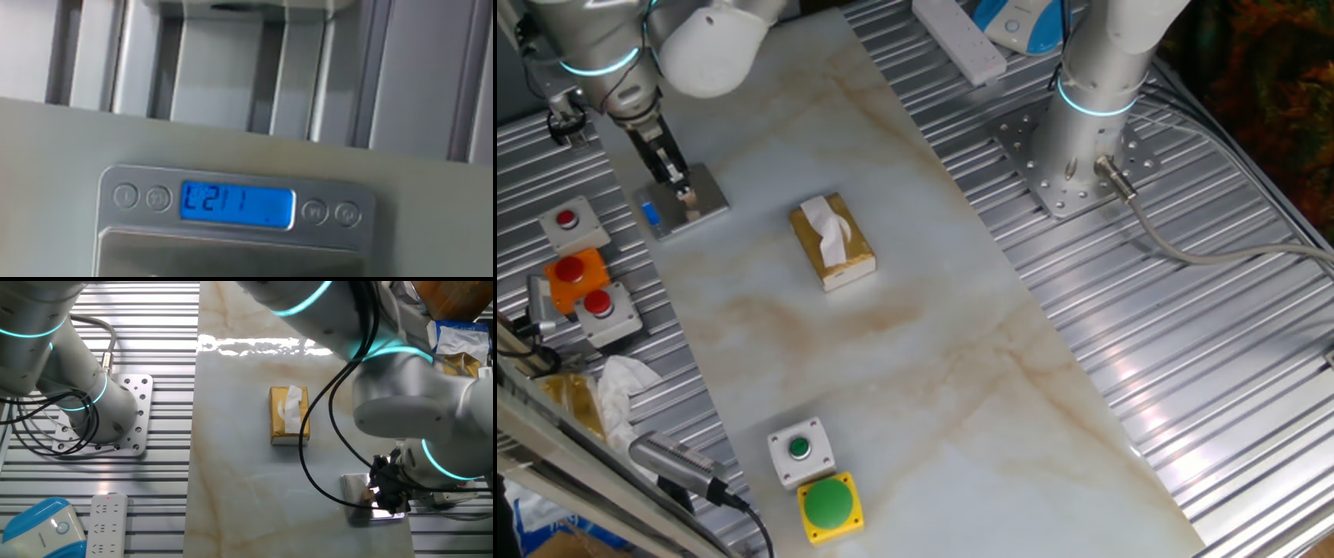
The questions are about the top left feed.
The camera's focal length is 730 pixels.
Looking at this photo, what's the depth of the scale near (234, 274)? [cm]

~27.0cm.

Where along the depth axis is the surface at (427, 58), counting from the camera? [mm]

~284mm.

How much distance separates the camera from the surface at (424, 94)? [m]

~0.285m.

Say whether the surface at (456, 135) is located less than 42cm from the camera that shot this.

Yes.

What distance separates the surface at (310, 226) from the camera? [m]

~0.272m.

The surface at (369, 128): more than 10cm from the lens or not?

Yes.

